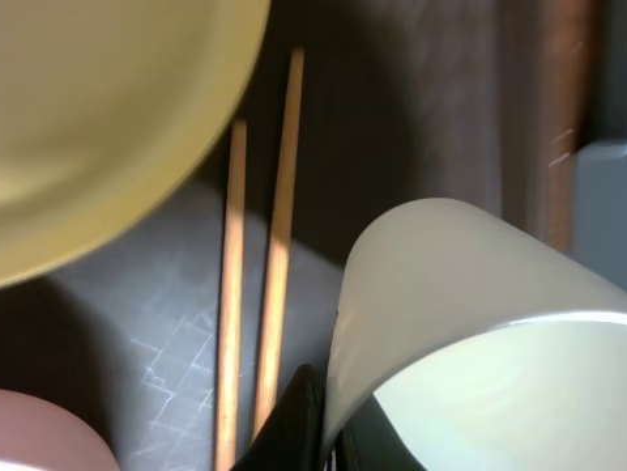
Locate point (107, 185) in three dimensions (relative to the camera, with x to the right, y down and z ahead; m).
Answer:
(-0.059, -0.014, 0.122)

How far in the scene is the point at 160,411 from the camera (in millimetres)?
154

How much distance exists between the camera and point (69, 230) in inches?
4.59

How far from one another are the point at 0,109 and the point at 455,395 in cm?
14.5

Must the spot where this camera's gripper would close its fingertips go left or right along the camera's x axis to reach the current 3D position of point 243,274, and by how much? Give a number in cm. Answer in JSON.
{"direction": "left", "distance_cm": 2.6}

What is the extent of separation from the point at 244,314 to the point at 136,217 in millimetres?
58

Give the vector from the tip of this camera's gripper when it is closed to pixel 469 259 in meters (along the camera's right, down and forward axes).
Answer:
(0.032, -0.029, -0.005)

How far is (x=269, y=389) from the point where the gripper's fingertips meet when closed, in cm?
7.7

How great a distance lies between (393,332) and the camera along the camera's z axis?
0.08m

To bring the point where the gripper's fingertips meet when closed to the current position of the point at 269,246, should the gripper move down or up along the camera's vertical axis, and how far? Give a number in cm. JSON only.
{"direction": "up", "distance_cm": 3.0}

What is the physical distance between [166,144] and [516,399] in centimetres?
11.9

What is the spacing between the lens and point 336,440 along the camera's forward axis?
0.216 ft

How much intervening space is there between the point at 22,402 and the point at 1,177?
0.220 ft

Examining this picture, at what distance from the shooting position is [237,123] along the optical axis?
13.7 centimetres

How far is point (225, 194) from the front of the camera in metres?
0.14

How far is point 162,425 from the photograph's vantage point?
0.16 m

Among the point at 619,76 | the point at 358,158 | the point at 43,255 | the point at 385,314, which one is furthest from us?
the point at 619,76

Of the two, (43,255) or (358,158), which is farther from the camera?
(358,158)

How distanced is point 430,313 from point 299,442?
0.03 metres

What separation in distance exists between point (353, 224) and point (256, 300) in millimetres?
47

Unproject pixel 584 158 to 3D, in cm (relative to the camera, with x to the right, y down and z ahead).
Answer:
(13.2, -3.7, 20.3)

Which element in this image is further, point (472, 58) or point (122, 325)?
point (472, 58)

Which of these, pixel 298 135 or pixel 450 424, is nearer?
pixel 450 424

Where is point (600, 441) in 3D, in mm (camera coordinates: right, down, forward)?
(66, 48, 96)

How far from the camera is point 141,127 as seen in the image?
12.5 centimetres

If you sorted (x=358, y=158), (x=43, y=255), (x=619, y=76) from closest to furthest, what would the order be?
1. (x=43, y=255)
2. (x=358, y=158)
3. (x=619, y=76)

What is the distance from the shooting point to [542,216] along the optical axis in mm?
209
